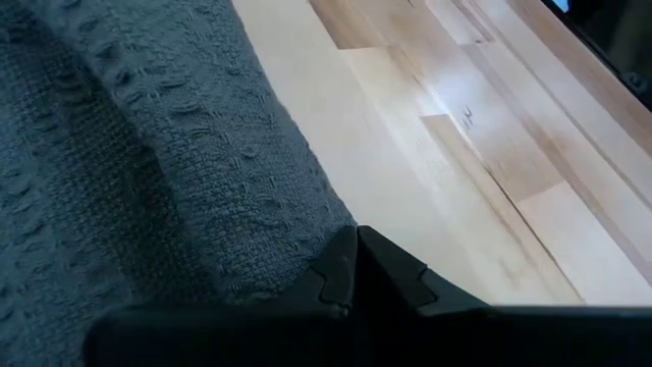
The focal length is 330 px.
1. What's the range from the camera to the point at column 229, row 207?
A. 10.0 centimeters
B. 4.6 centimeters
A
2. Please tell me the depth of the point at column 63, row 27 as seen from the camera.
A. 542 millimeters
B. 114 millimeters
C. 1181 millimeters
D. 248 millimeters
B
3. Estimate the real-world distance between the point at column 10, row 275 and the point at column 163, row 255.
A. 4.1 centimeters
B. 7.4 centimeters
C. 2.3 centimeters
A
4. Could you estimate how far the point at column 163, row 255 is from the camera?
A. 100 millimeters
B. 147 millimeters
A
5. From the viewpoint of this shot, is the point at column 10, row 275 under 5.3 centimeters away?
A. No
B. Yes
A
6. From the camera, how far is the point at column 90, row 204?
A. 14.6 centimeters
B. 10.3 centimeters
B
